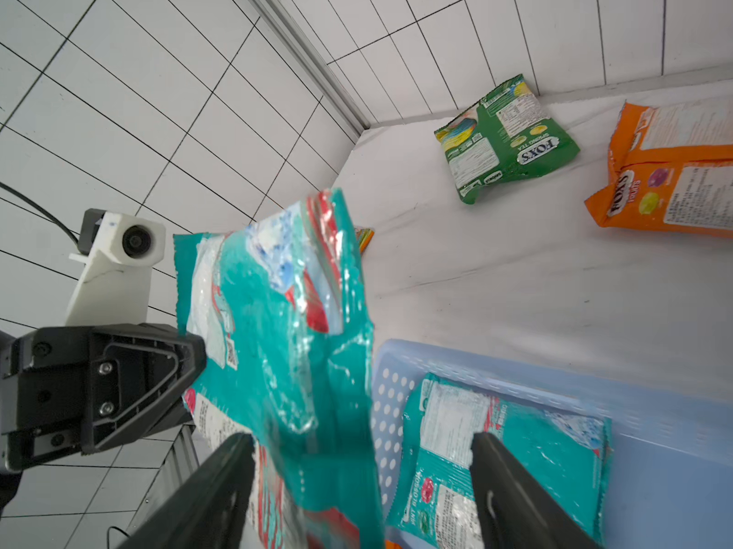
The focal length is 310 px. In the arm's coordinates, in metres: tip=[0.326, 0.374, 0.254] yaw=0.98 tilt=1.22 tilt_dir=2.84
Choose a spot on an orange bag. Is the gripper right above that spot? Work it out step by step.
Orange bag: at (716, 190)
Going straight down, the gripper lands at: (543, 497)
Offset right in the picture ≈ 0.185 m
Offset up in the picture ≈ 0.175 m
Picture right, in the arm's axes = (cos(yaw), sin(yaw)) = (cos(0.98), sin(0.98)) = (0.557, 0.830)
Picture up, in the arm's axes = (-sin(yaw), cos(yaw)) = (-0.830, 0.557)
Move = offset right × picture right + offset up × picture up = 0.185 × (0.557, 0.830) + 0.175 × (-0.830, 0.557) = (-0.042, 0.251) m
New position = tip + move = (0.326, 0.374) + (-0.042, 0.251) = (0.284, 0.625) m
Distance to move = √((-0.042)² + 0.251²) = 0.254 m
Lined up (within 0.02 m)? 0.254 ≥ 0.02, so no
